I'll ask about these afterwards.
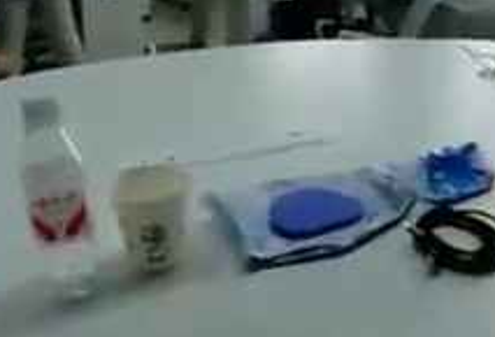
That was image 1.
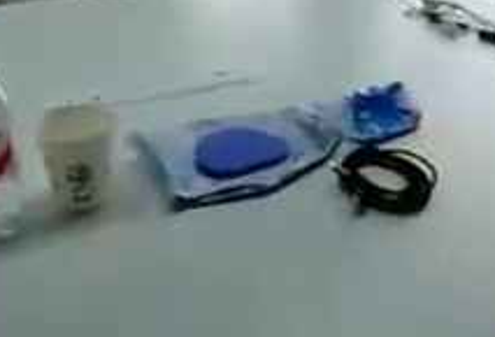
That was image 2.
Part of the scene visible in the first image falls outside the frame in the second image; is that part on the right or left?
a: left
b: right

a

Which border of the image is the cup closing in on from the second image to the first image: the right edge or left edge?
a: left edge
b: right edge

b

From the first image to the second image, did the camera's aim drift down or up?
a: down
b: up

a

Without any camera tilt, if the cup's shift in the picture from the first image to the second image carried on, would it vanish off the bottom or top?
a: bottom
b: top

b

